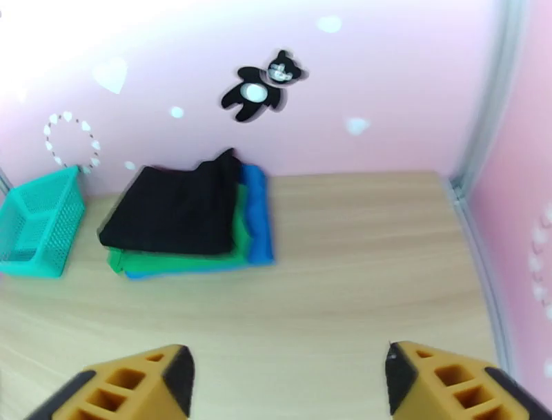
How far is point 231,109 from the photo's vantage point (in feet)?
1.441

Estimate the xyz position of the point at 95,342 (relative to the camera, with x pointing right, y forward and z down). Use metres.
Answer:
(-0.316, 0.366, 0.208)

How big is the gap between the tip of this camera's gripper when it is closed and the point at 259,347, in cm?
29.8

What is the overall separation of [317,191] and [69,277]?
524 millimetres

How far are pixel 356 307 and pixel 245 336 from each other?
157 mm

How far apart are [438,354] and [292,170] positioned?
486mm

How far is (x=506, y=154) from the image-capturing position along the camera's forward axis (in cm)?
37.7

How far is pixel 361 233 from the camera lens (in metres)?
0.452

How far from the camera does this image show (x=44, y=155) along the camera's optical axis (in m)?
0.478

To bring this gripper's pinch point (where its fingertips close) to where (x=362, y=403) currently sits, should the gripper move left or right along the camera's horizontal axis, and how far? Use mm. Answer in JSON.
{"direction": "right", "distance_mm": 95}

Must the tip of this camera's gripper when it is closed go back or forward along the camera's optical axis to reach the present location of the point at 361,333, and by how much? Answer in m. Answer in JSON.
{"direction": "forward", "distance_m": 0.267}

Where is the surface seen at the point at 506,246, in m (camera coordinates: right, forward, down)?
(0.394, 0.395, 0.051)

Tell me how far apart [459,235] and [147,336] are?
1.733ft

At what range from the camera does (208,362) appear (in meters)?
0.349

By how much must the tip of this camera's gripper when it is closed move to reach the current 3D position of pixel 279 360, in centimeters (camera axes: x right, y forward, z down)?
(-0.9, 25.5, 13.7)

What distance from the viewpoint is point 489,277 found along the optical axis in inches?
15.31

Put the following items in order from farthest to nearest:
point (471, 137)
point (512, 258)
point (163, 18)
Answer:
1. point (471, 137)
2. point (512, 258)
3. point (163, 18)

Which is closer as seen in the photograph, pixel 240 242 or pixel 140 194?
pixel 240 242

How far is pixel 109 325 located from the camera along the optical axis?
1.265 feet

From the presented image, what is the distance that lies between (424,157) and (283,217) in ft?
0.969

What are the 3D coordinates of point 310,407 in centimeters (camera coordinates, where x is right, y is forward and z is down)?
(3.2, 30.1, 23.7)

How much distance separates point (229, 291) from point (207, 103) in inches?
11.56

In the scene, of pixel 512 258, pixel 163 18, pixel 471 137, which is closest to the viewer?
pixel 163 18

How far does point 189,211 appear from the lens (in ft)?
1.390

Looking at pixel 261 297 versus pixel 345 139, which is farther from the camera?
pixel 345 139

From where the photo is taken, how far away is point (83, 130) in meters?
0.444
